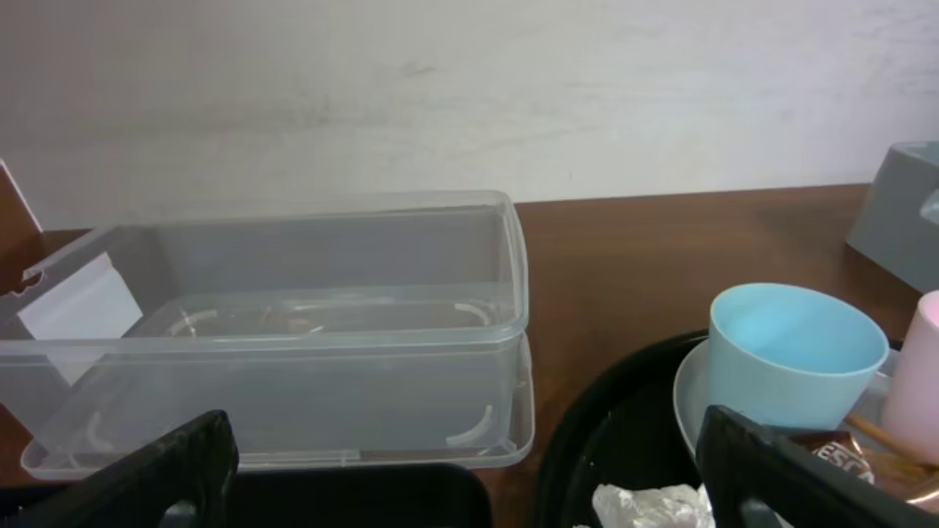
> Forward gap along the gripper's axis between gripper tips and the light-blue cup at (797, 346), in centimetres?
14.2
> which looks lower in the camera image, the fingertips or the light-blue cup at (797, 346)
the fingertips
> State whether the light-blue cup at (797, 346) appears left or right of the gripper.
right
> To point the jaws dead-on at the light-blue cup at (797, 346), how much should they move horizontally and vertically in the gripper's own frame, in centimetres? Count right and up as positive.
[18.0, -8.1]
